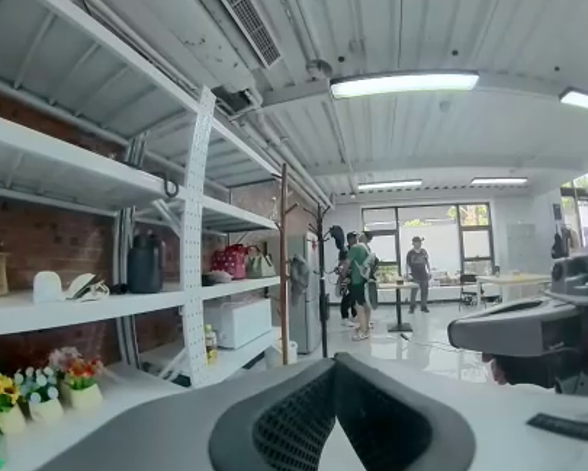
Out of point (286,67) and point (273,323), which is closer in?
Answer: point (286,67)
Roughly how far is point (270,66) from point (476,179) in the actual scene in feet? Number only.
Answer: 12.6
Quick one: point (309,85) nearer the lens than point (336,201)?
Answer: Yes
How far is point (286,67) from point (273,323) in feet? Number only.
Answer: 8.9
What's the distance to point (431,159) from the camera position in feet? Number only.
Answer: 10.4
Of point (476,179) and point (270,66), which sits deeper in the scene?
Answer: point (476,179)
